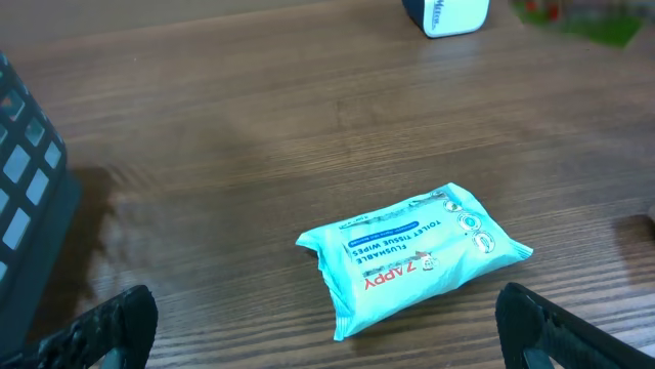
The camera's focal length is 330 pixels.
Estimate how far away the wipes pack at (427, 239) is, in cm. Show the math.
True size ≈ 11.6 cm
Endpoints: (326, 285), (487, 213)
Size in the image = √((487 − 326)² + (285 − 213)²) = 176 px
Depth = focal length × true size / size in the image = 330 × 11.6 / 176 = 21.8 cm
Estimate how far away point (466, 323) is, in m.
0.21
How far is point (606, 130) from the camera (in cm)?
31.0
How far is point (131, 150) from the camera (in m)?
0.34
